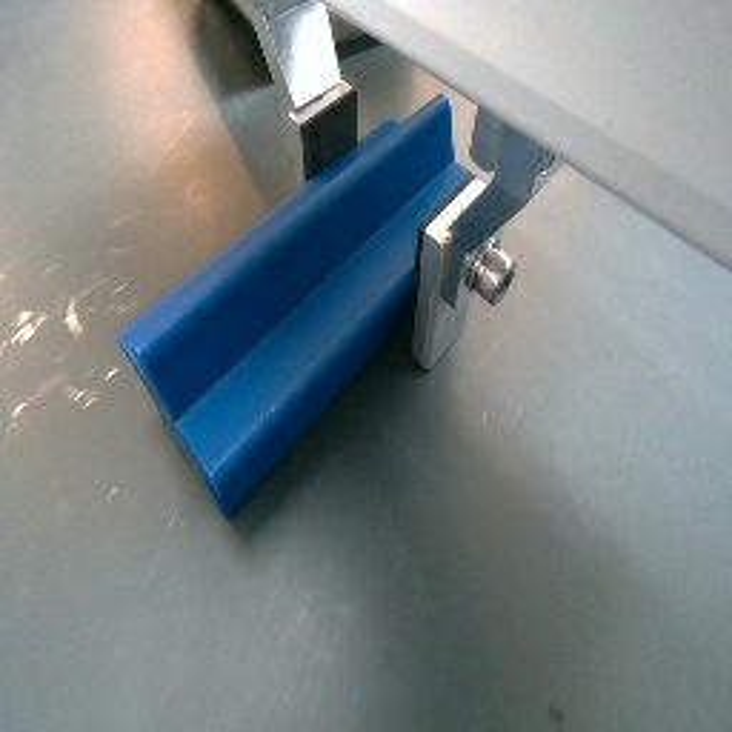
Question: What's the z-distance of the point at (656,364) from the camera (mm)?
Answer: The depth is 137 mm.

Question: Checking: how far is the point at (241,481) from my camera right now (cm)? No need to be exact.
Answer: Looks like 12 cm.

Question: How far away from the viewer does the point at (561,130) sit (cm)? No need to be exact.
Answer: It's about 7 cm away.

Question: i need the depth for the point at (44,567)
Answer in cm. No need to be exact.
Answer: Around 11 cm.

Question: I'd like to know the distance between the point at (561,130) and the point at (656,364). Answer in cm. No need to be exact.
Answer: Estimated: 10 cm.

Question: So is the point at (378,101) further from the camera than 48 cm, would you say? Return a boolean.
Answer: False

